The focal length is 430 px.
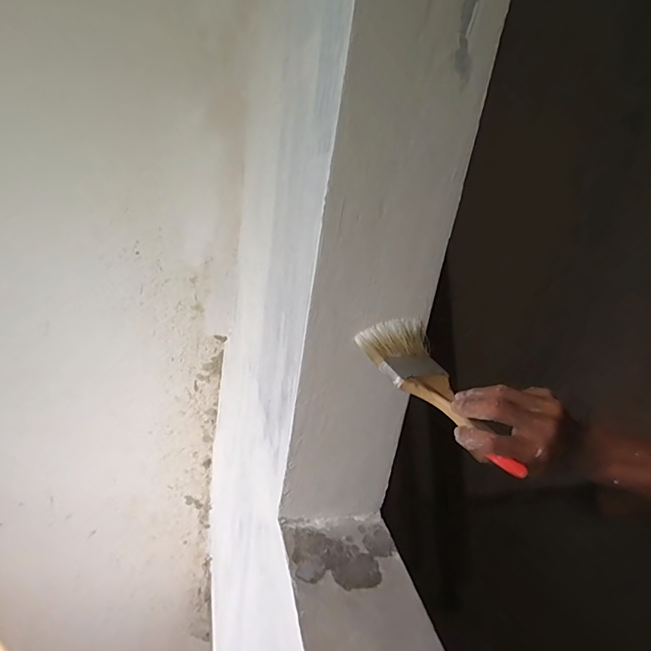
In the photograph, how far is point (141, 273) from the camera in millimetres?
1250

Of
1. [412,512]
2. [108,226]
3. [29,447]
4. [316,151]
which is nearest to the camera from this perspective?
[316,151]

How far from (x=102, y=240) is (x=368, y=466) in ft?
3.329

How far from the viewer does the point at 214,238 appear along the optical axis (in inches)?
50.01

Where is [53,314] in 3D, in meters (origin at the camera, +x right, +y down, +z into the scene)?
(-0.807, -0.032, 1.270)

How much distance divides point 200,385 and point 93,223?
1.934ft

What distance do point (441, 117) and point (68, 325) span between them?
126.1 cm

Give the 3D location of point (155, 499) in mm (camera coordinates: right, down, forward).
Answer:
(-617, 631, 1557)

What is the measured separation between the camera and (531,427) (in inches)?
14.27

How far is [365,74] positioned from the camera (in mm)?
382

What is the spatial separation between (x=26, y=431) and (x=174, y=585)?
35.05 inches

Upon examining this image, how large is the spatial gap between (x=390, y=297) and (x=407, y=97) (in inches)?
7.71

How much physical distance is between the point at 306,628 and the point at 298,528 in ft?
0.429

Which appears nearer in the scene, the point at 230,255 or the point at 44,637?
the point at 230,255

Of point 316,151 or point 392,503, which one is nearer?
point 316,151

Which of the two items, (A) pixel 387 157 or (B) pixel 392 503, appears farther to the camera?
(B) pixel 392 503

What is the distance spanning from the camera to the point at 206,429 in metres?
1.499

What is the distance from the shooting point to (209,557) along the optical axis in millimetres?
1722

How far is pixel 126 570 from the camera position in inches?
65.08

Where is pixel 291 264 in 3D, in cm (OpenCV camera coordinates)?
(-4.4, -7.9, 55.5)

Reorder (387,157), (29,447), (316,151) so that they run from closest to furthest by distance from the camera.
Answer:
1. (387,157)
2. (316,151)
3. (29,447)

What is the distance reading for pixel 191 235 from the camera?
126.0 centimetres

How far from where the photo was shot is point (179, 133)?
1150 mm
